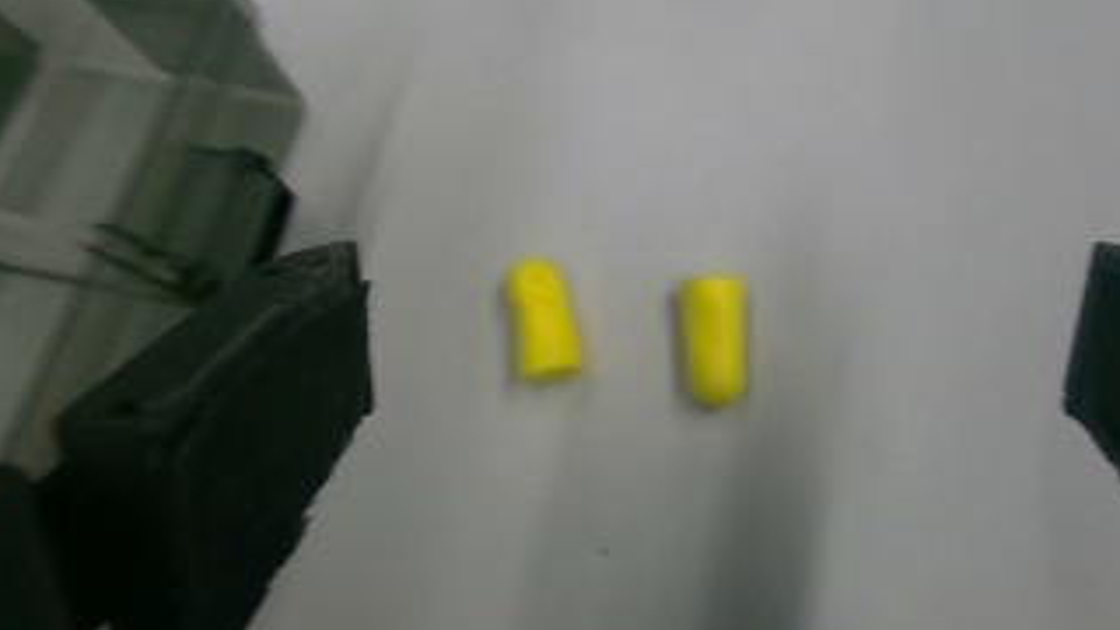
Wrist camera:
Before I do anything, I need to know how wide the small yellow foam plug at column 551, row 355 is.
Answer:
About 11 mm.
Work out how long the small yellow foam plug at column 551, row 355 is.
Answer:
About 24 mm.
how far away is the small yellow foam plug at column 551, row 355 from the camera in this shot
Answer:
About 143 mm.
